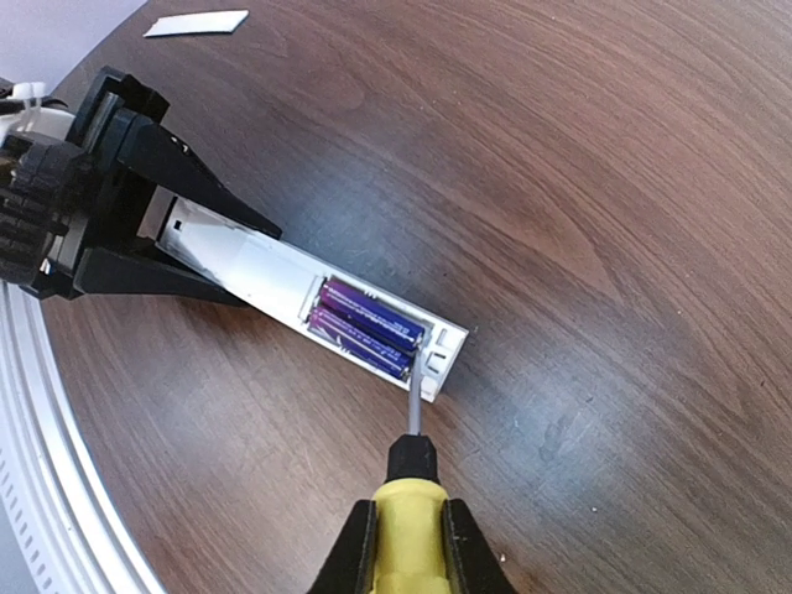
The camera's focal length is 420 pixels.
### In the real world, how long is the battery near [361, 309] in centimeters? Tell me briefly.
My estimate is 4cm.

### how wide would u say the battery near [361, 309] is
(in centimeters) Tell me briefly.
Looks like 1cm.

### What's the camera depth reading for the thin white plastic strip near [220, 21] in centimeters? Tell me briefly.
It's 31cm away.

